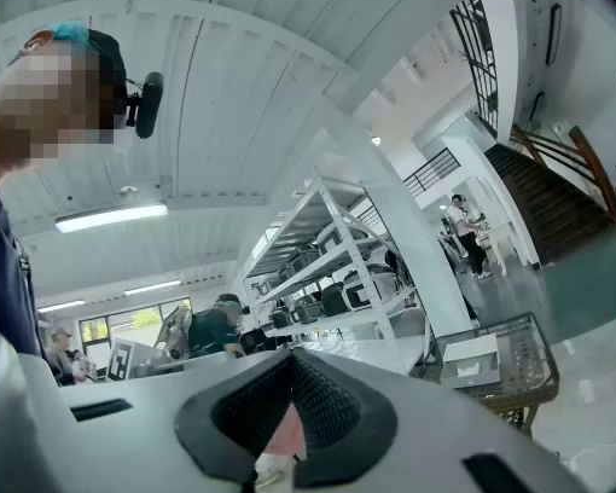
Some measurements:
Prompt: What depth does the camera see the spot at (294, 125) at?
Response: Estimated at 1.54 m.

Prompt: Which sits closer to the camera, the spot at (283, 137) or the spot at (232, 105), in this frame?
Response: That's the spot at (232, 105).

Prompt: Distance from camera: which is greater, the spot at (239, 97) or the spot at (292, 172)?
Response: The spot at (292, 172), I'd say.

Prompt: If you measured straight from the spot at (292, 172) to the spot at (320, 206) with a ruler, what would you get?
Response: That's roughly 0.80 m.

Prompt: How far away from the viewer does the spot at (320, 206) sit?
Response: Somewhere near 1.24 m.

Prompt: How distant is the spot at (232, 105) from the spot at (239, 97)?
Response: roughly 0.09 m

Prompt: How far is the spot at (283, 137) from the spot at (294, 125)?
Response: I get 0.16 m.

